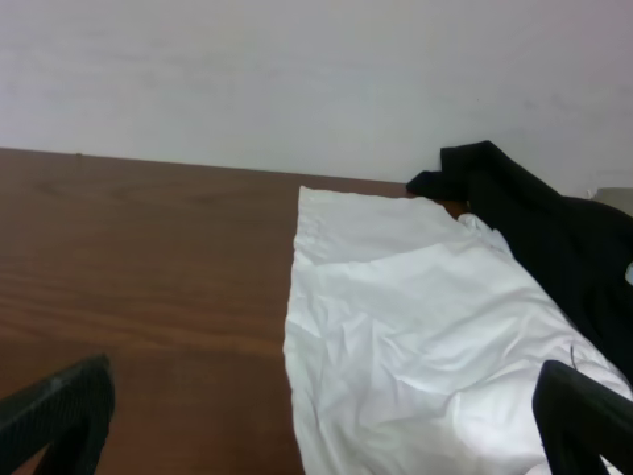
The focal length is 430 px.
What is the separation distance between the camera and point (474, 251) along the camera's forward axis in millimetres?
436

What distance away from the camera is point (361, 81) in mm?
553

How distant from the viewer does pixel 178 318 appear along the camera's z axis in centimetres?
34.5

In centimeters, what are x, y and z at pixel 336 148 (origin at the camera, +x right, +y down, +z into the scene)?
(2.9, -12.5, 60.0)

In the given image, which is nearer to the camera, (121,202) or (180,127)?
(121,202)

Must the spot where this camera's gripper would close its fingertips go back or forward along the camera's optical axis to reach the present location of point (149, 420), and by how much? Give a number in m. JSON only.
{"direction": "forward", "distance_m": 0.171}

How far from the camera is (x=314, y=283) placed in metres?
0.397

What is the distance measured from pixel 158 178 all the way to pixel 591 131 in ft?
1.931

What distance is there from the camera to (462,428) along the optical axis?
0.906ft

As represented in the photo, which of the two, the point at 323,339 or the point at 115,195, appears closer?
the point at 323,339

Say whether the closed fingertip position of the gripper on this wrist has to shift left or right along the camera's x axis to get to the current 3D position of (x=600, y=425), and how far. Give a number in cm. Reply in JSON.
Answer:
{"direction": "right", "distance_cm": 4.8}

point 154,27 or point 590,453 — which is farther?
point 154,27

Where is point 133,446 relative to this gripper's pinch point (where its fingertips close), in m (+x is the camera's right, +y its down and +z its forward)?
(-0.108, 0.088, 0.156)

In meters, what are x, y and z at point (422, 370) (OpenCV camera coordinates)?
(0.079, 0.098, 0.315)

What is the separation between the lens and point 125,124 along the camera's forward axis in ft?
1.932

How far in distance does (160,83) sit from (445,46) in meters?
0.368

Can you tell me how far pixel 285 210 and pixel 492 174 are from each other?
0.268 metres

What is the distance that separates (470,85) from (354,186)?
0.200m

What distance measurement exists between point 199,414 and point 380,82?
44.9cm

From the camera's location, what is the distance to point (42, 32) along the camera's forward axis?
1.740ft

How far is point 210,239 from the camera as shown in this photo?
0.450m

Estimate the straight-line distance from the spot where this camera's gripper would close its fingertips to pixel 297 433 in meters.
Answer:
0.193

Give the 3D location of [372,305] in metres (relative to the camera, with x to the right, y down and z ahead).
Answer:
(0.049, 0.059, 0.375)

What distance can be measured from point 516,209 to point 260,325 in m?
0.323

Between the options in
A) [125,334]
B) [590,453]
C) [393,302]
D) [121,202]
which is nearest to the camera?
[590,453]

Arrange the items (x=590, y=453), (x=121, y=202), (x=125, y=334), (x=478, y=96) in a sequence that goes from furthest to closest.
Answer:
(x=478, y=96) → (x=121, y=202) → (x=125, y=334) → (x=590, y=453)

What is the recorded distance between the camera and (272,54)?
21.18 inches
